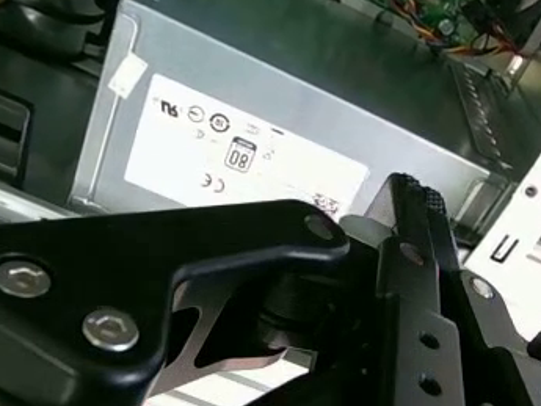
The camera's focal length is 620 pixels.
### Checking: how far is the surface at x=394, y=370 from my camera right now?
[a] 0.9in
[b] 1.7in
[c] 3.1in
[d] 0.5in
c

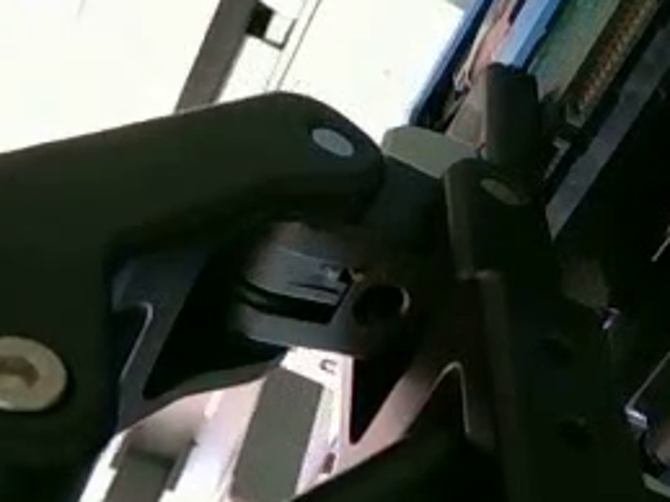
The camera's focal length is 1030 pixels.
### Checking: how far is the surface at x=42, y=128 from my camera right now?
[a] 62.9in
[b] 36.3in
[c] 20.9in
c

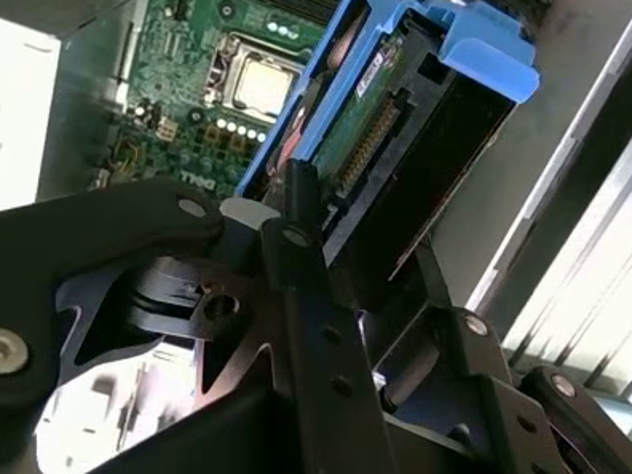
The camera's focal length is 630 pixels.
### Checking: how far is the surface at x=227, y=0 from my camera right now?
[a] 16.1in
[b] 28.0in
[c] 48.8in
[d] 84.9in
a

